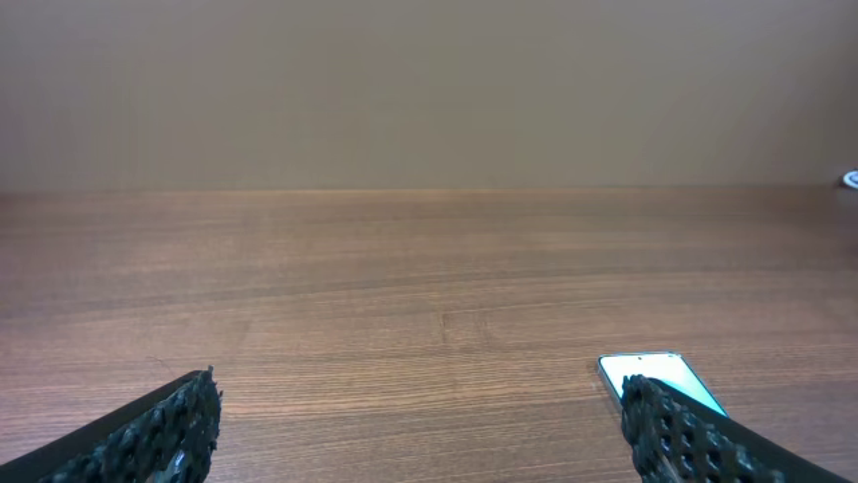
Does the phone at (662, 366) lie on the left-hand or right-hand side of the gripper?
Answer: Right
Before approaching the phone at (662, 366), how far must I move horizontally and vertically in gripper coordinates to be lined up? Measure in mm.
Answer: Right: 180mm / down: 159mm
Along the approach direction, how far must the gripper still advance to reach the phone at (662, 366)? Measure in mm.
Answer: 186mm
